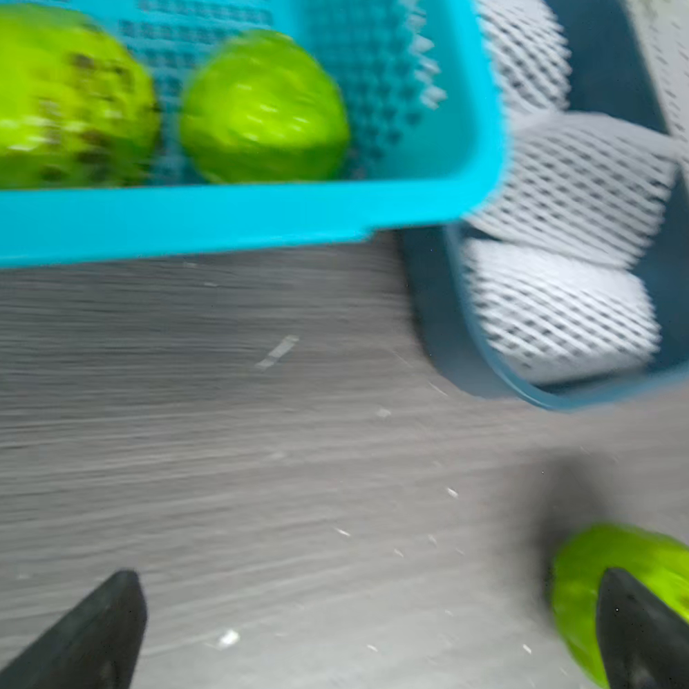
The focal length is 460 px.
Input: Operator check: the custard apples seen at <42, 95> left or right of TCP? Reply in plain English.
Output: Relative to the gripper, the custard apples seen at <42, 95> is on the left.
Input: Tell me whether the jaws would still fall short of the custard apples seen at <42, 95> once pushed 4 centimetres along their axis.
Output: yep
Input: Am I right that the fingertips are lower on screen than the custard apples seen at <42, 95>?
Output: Yep.
